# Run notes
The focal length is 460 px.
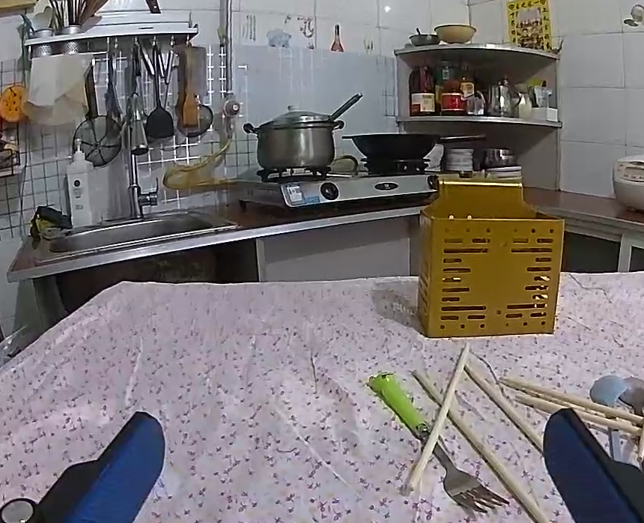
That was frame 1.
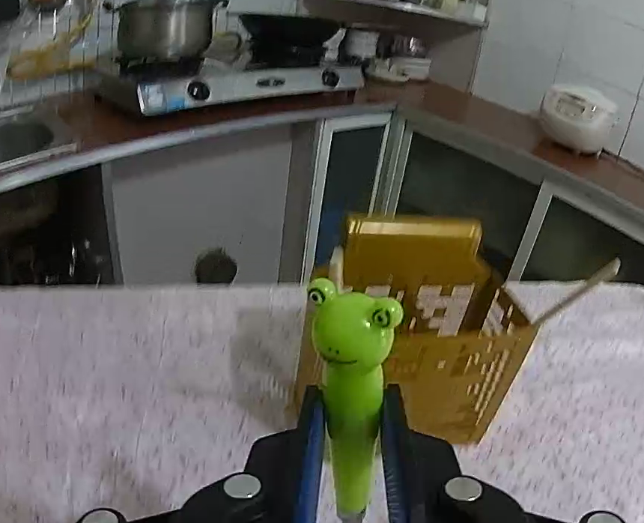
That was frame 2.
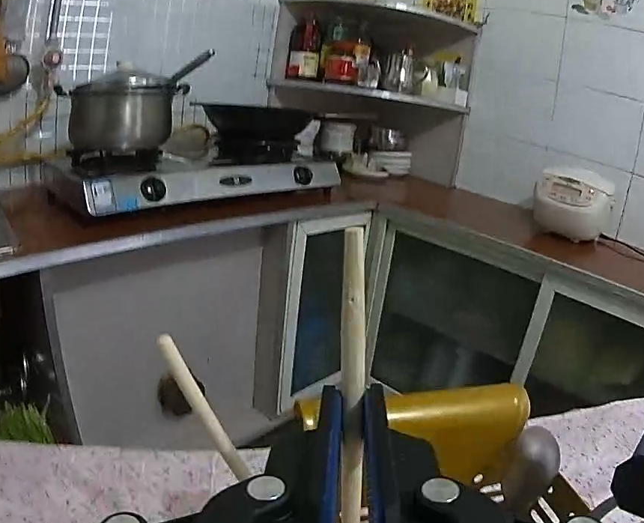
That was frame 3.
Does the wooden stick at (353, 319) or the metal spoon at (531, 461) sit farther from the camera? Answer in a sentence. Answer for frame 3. Between the wooden stick at (353, 319) and the metal spoon at (531, 461), the more distant from the lens is the metal spoon.
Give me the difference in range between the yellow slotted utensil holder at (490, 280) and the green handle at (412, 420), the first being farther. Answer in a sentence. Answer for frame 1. The front-to-back separation from the green handle at (412, 420) back to the yellow slotted utensil holder at (490, 280) is 0.14 m.
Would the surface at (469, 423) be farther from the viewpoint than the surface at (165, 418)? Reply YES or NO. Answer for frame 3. NO.
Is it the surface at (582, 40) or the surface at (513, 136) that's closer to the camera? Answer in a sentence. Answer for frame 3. Of the surface at (513, 136) and the surface at (582, 40), the one nearer the lens is the surface at (582, 40).
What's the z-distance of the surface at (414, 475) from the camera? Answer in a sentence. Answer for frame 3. The camera is separated from the surface at (414, 475) by 0.08 m.
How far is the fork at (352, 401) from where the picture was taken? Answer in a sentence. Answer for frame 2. The estimated depth of the fork at (352, 401) from the camera is 0.11 m.
